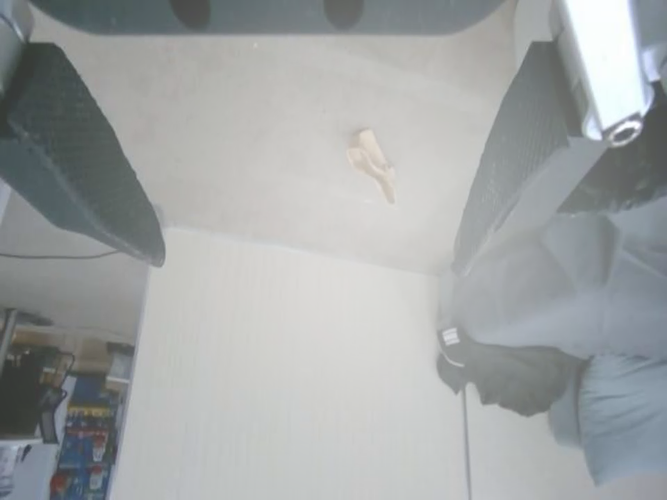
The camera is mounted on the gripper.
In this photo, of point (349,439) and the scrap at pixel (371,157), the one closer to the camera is the scrap at pixel (371,157).
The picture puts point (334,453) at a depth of 4.2 feet.
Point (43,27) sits 2.2 feet from the camera.
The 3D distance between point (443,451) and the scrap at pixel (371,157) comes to 3.3 feet.
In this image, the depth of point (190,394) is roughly 4.0 feet.
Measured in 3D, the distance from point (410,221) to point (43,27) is 3.4 feet.
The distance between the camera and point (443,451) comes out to 4.6 feet.
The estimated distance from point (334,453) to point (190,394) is 1.8 feet.
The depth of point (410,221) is 4.0 feet.
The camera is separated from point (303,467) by 4.1 feet.
